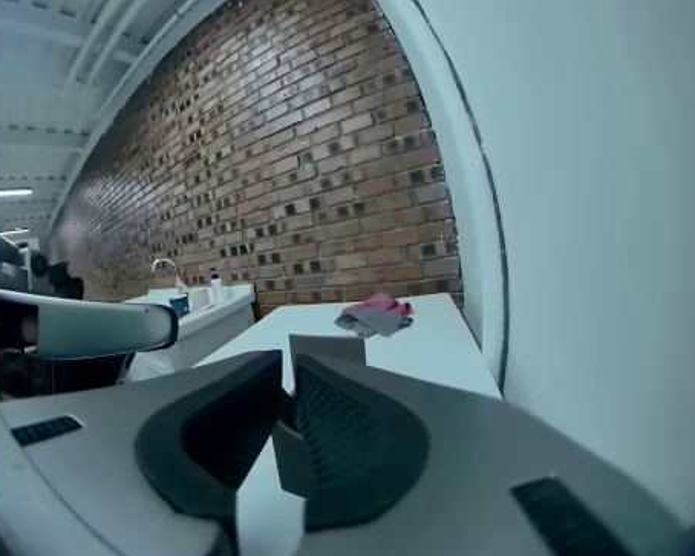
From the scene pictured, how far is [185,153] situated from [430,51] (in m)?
1.291

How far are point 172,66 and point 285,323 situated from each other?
1.798 metres

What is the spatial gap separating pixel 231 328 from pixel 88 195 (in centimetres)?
283.9

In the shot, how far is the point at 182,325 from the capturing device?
25.14 inches

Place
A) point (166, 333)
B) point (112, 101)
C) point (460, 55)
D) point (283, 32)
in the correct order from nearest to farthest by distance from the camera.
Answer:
point (166, 333), point (460, 55), point (283, 32), point (112, 101)

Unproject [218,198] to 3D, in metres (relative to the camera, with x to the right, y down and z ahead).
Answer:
(-0.629, -0.386, 0.970)

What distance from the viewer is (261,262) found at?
98.0 cm

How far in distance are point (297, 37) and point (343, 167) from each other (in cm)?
66.2

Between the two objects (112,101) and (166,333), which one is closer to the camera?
(166,333)

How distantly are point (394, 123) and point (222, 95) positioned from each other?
87.6 centimetres

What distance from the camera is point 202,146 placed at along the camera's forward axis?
924 mm

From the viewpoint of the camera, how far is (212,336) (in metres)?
0.780

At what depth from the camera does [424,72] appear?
0.472 meters

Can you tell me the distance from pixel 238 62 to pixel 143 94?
108.7 centimetres

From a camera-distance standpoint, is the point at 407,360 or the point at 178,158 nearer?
the point at 407,360

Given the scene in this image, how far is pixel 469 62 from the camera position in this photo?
0.245 meters

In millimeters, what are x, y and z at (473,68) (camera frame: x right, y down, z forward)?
(201, -284, 244)

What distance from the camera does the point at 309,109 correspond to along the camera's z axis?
2.464 ft

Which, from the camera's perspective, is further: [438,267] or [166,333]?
[438,267]

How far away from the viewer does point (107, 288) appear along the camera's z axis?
166.2cm

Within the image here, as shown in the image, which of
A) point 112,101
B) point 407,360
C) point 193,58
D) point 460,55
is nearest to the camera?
point 460,55

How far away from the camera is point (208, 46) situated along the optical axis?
2.486 feet

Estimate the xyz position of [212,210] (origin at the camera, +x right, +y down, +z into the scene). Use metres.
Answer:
(-0.677, -0.332, 0.997)
